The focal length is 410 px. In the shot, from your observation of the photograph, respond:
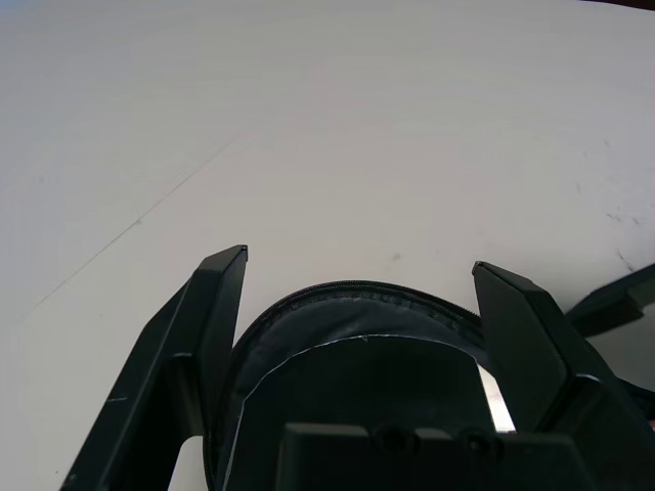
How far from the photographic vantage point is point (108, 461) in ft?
0.19

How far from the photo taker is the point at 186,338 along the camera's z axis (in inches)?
3.23

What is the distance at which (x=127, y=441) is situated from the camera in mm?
62

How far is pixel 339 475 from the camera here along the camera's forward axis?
0.177 ft
